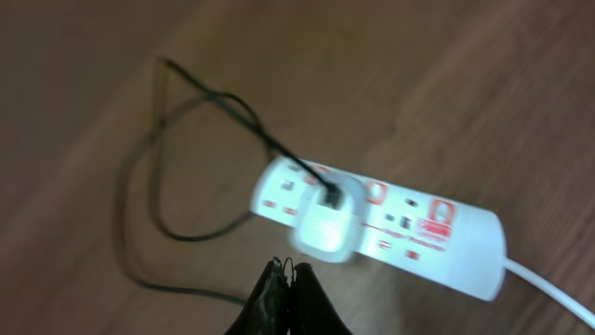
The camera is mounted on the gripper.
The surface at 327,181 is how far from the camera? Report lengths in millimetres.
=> 207 millimetres
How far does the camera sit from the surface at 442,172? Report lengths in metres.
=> 0.271 metres
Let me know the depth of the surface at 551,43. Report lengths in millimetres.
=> 277 millimetres
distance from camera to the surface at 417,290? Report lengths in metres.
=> 0.247 metres
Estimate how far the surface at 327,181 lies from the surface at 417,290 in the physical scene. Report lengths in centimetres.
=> 12.7 centimetres
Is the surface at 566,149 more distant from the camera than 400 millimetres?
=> no
